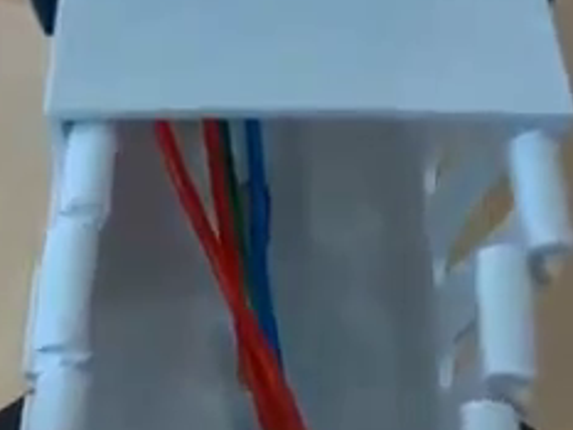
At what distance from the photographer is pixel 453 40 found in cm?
10.0

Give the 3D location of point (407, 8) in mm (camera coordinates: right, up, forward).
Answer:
(14, 25, 101)

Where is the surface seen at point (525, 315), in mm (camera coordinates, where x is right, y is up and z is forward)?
(25, -11, 87)

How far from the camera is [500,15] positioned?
102 mm

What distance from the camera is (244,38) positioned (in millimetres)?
96

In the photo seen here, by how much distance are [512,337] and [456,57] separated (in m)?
0.03

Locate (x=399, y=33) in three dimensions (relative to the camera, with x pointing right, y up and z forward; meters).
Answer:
(0.013, 0.021, 0.100)

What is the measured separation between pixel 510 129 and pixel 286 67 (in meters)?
0.03

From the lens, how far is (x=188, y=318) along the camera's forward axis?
129 mm

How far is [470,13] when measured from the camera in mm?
102

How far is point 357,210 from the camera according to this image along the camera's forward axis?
13.9 centimetres

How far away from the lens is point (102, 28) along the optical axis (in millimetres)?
93

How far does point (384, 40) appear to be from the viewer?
0.10 metres

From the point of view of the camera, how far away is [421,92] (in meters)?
0.10
